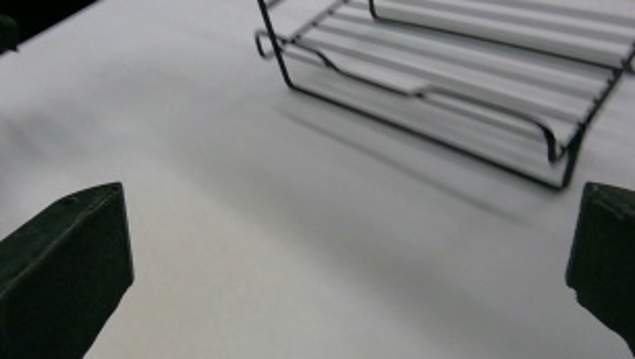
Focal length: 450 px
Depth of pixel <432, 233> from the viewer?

Approximately 8.9in

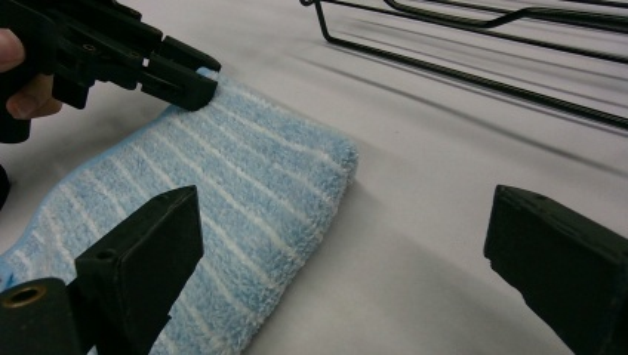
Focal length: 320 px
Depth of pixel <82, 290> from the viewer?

Approximately 2.4in

